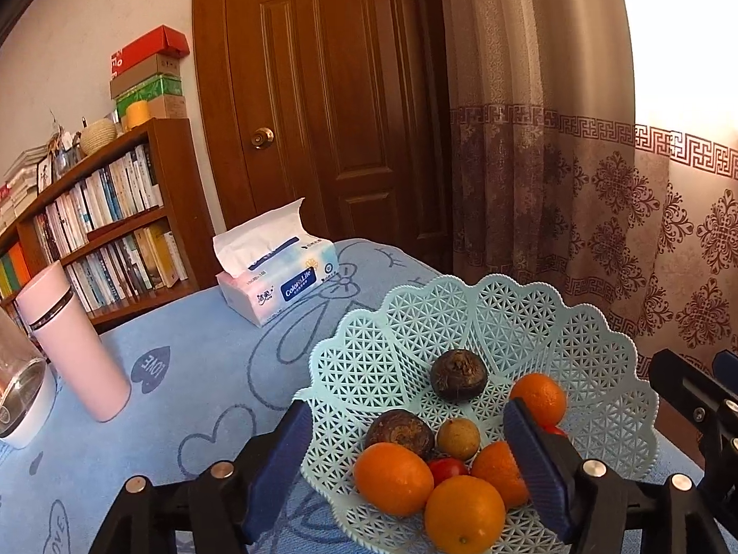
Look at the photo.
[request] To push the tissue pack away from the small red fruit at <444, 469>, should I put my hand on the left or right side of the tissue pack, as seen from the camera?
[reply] Right.
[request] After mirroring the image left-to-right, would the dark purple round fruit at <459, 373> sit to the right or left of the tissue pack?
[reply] Left.
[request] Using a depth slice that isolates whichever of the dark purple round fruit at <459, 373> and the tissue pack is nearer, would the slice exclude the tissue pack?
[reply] Yes.
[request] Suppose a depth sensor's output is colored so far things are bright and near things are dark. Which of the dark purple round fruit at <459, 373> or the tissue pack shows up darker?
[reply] The dark purple round fruit.
